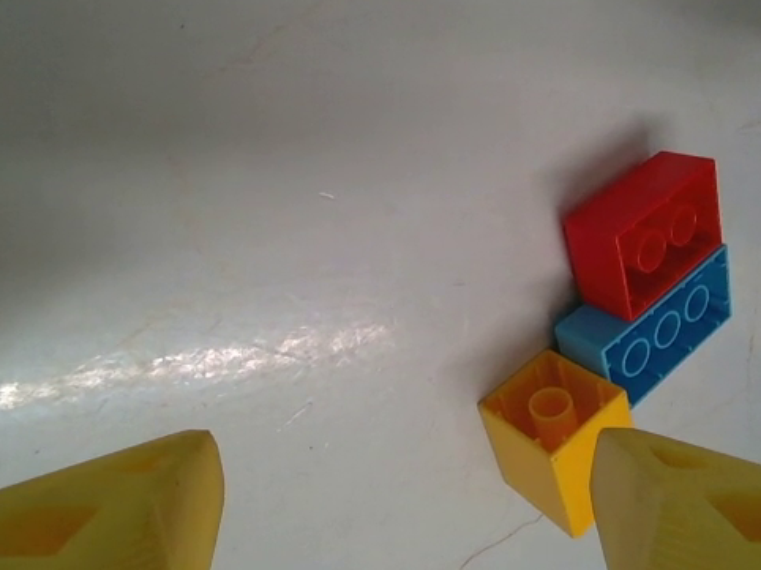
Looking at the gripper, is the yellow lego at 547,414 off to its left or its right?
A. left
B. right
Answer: B.
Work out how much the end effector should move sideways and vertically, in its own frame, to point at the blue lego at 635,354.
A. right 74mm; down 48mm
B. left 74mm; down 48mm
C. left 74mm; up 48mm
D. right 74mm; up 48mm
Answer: A.
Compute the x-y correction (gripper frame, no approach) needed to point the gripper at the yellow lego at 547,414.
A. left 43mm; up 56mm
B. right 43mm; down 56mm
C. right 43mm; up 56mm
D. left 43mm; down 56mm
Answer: B.
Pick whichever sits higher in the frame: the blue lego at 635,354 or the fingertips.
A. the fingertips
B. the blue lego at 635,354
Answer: B.
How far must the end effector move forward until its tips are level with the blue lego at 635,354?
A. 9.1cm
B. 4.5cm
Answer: A.
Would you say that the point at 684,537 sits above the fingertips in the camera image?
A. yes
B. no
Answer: B.
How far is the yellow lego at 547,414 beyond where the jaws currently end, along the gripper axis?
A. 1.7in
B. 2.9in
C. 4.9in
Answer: B.
